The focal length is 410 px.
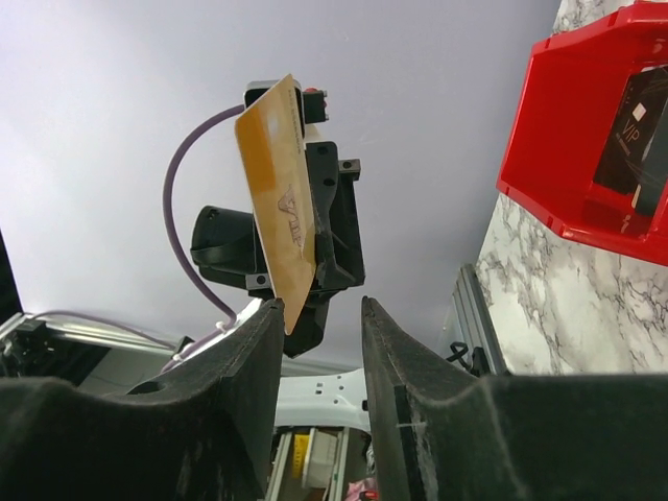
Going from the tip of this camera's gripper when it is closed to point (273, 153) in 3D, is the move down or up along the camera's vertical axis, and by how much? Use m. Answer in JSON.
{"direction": "up", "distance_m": 0.052}

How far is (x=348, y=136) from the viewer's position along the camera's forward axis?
2.101 ft

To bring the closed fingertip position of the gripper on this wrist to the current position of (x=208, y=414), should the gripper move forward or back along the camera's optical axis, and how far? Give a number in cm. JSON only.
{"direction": "back", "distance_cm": 8.1}

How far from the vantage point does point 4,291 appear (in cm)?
258.0

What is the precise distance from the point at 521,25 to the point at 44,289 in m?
1.01

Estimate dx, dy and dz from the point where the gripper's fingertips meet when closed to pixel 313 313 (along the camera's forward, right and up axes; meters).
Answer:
(0.228, -0.016, -0.036)

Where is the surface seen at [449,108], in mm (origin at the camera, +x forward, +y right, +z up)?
(601, 165, 215)

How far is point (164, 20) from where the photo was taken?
0.59 m

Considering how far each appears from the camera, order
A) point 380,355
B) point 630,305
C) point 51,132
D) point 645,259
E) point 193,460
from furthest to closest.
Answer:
1. point 51,132
2. point 630,305
3. point 645,259
4. point 380,355
5. point 193,460

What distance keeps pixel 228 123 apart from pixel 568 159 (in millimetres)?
494

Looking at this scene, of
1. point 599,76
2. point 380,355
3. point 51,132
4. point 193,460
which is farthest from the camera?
point 51,132

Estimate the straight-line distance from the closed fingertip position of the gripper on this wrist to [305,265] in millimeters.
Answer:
43

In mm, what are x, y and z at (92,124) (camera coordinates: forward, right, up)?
(677, -410, 215)

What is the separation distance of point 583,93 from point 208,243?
0.33 m

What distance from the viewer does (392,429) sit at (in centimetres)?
7.4

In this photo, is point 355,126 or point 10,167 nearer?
point 355,126

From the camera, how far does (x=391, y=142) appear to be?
2.091 feet

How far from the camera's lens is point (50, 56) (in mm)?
629

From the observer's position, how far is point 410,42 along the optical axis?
56.5 centimetres

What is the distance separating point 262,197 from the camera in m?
0.14

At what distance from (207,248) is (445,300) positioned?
541 mm

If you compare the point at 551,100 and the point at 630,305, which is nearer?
the point at 630,305

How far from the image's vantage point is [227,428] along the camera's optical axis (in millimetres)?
79

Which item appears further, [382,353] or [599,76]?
[599,76]

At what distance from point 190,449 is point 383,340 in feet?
0.17

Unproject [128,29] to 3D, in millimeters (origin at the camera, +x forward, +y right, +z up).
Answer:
(598, -308, 331)

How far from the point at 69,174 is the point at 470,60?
27.50 inches
